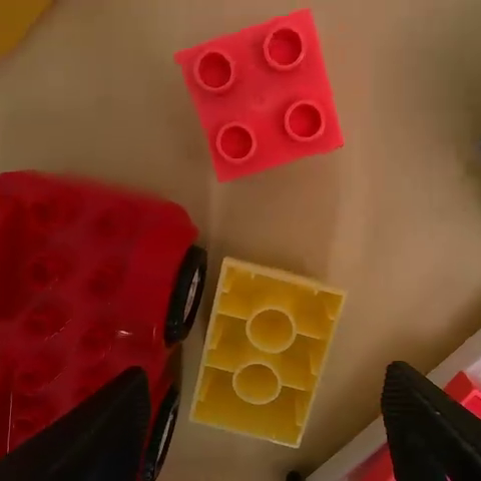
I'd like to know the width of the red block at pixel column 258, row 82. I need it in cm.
3.1cm.
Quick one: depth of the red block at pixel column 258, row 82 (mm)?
90mm.
